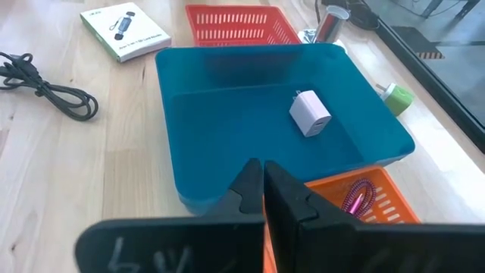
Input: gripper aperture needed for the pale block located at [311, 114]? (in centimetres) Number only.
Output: 4.2
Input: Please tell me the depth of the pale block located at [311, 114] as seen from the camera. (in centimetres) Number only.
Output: 30.0
